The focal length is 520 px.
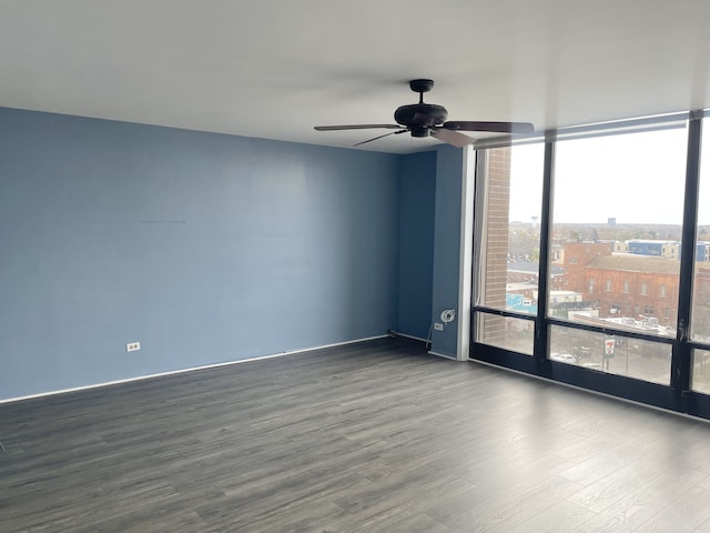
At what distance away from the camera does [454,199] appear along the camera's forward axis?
6090 mm

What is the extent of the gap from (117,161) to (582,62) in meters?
4.11

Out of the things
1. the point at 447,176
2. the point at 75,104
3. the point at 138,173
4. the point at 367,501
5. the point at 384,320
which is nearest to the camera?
the point at 367,501

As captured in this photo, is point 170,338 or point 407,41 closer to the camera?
point 407,41

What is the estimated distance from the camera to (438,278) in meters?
6.36

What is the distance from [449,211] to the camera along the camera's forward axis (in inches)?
242

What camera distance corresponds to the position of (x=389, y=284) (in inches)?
284

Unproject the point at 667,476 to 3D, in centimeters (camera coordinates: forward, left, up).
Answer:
(335, -202, -136)

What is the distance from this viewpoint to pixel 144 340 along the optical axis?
5219mm

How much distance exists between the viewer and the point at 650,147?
15.0 feet

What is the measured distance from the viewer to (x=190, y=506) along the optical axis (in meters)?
2.96

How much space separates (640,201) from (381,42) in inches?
124

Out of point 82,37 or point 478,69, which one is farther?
point 478,69

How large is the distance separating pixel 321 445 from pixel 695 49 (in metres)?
3.38

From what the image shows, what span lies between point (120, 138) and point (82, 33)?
8.13 feet

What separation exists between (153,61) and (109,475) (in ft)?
8.55

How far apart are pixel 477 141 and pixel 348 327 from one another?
2844 millimetres

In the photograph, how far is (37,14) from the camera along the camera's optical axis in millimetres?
2408

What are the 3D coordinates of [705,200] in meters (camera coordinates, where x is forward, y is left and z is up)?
(4.25, -2.87, 0.54)

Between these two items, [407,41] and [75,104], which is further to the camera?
[75,104]

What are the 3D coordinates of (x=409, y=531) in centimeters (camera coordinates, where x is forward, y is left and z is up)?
(274, -29, -140)

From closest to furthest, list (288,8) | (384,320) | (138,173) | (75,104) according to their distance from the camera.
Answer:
(288,8), (75,104), (138,173), (384,320)

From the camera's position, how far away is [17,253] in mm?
4516
